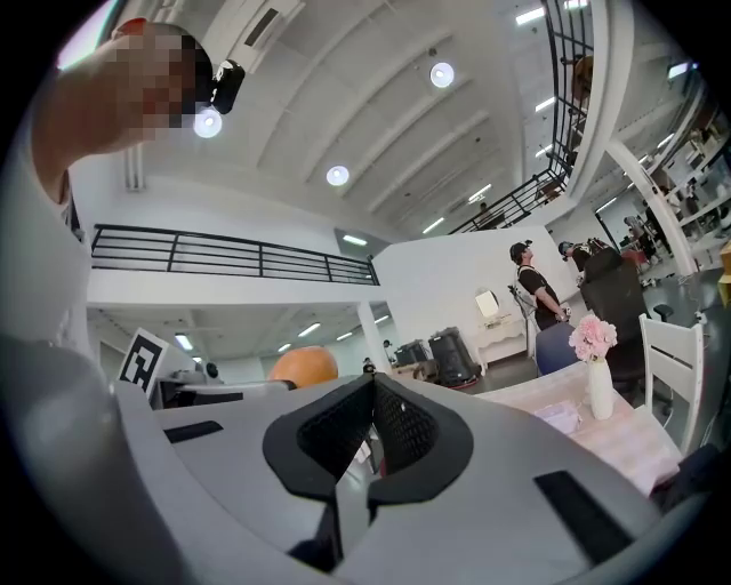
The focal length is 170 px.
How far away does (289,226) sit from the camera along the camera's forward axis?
133.23 inches

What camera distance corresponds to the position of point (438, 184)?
17.450 feet

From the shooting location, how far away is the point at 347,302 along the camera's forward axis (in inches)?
132.92

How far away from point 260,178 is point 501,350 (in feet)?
20.310

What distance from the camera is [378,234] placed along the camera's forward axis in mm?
5709

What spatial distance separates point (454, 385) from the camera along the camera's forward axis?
241.8cm

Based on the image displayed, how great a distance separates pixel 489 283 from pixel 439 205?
4.960 meters

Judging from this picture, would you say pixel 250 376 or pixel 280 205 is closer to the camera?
pixel 280 205

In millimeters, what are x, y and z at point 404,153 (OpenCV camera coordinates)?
(971, -3921, 4163)

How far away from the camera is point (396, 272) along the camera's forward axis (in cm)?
400.7

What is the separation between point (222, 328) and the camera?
2.900 m

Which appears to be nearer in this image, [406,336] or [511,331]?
[511,331]

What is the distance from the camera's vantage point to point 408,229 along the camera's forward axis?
727.9cm

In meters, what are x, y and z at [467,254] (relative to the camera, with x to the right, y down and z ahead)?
(1.852, -0.686, 3.027)

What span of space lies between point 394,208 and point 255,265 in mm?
5169

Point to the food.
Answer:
[303,367]

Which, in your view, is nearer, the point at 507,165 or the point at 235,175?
the point at 235,175

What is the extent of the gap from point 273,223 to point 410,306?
3.402 meters
